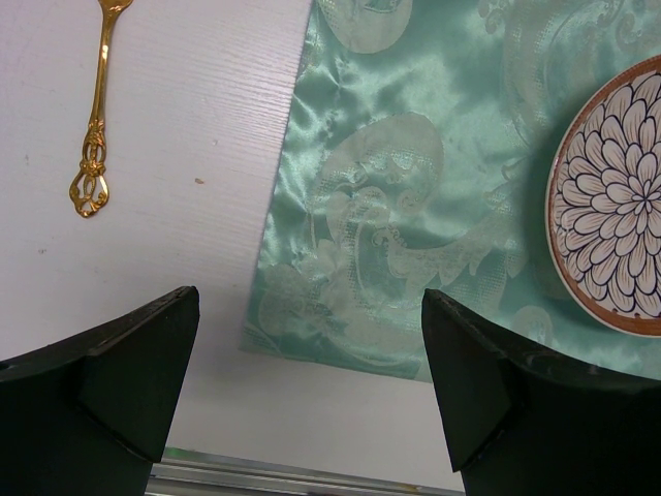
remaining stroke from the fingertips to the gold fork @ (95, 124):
157 millimetres
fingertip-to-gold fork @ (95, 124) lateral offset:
150 millimetres left
